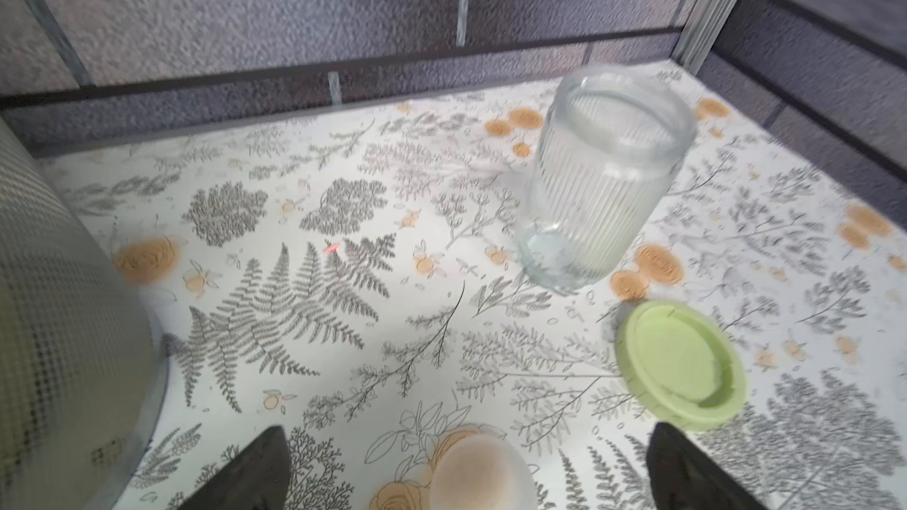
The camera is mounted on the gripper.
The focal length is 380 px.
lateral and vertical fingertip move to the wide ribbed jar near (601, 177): Right 7cm, up 2cm.
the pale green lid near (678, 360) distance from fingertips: 22cm.
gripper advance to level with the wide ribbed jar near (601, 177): 12cm.
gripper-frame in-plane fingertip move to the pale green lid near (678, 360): Right 15cm, down 10cm.
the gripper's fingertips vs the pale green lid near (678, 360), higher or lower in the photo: Lower.
